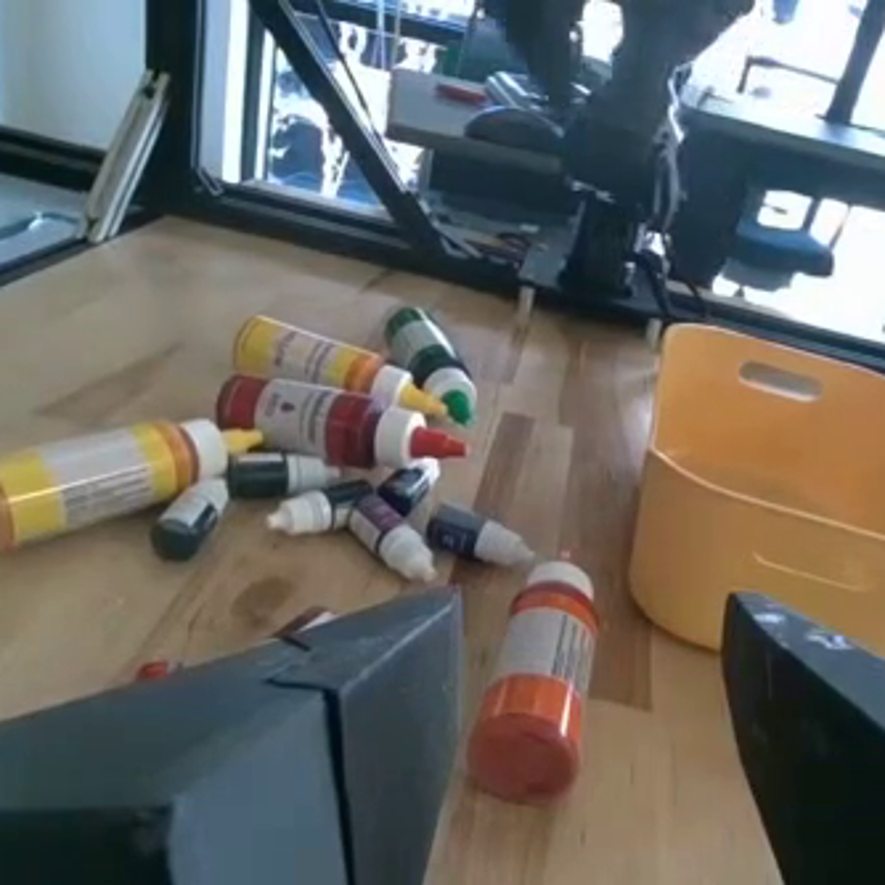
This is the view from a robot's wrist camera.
In which direction and by how much should the end effector translate sideways to align with the orange-capped red bottle at column 525, row 737?
Answer:
0.9 centimetres left
Still short of the orange-capped red bottle at column 525, row 737 after the jaws advance 5 centimetres straight ahead? Answer yes or no.
Answer:
yes
